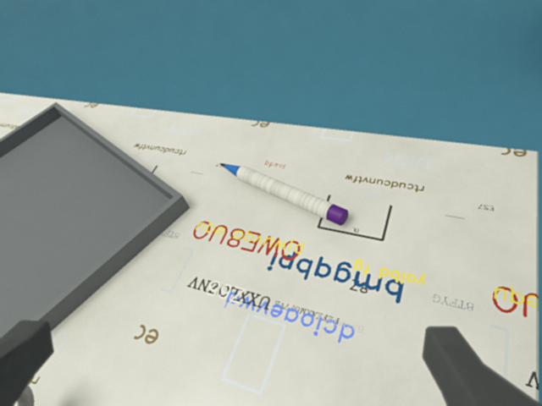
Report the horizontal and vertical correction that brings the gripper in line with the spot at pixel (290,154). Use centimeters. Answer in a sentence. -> 2.5 cm right and 0.1 cm up should do it.
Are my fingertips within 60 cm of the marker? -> Yes.
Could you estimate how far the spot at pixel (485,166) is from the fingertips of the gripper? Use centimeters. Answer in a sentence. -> That's about 32.6 cm.
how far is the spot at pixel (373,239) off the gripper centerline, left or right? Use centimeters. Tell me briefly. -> Maybe 9.0 cm right.
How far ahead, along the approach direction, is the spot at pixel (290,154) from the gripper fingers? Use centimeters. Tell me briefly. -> About 31.5 cm, forward only.
